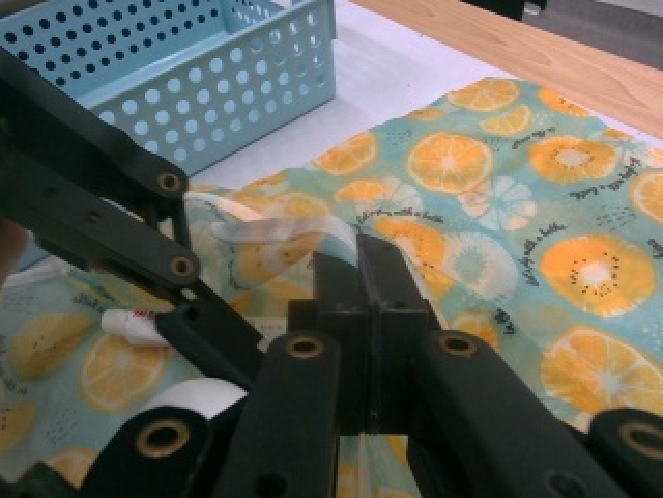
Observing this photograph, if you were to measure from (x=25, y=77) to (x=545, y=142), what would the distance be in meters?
0.28

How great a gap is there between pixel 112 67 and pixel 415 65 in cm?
28.5

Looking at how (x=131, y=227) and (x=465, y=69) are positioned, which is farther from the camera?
(x=465, y=69)

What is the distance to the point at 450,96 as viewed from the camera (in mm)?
328

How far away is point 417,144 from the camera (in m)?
0.30

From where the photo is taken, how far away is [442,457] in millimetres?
65

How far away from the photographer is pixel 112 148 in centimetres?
9.2

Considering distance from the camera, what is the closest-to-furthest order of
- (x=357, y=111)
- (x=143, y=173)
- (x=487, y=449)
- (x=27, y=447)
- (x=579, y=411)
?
(x=487, y=449)
(x=143, y=173)
(x=579, y=411)
(x=27, y=447)
(x=357, y=111)

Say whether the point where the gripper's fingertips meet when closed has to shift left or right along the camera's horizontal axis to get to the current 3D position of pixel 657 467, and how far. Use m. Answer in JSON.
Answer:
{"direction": "right", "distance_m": 0.033}

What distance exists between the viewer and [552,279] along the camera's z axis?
22.8cm

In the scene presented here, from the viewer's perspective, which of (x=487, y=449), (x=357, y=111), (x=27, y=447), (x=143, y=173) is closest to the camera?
(x=487, y=449)

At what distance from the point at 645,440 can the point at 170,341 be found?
0.09m

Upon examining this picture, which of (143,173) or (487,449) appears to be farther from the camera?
(143,173)

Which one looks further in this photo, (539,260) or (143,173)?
(539,260)

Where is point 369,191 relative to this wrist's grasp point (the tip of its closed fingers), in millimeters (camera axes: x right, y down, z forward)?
(20, -42, 171)

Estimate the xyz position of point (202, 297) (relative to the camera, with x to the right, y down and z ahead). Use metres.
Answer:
(-0.028, 0.011, 0.097)

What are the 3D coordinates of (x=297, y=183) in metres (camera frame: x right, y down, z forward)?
(-0.022, -0.042, 0.290)

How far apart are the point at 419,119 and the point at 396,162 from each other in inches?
1.74

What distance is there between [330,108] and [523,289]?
203 millimetres

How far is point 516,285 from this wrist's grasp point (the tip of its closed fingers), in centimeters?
14.5

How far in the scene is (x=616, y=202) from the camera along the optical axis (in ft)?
0.80

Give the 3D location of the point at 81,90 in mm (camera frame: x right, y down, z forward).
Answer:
(-239, -152, 418)

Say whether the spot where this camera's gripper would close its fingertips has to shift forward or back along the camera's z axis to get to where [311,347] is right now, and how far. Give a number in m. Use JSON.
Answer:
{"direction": "back", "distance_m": 0.040}

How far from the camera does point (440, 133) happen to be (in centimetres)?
30.3

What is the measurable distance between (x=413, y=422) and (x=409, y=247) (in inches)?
6.99

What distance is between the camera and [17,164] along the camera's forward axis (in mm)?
99

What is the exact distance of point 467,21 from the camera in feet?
1.46
